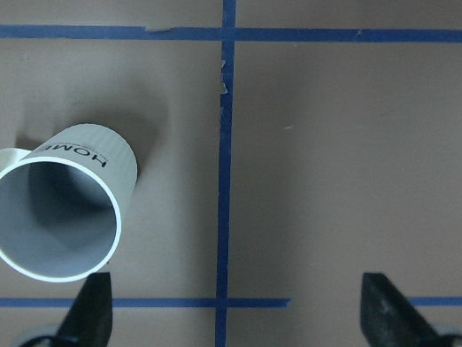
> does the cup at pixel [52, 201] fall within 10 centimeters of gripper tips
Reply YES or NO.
NO.
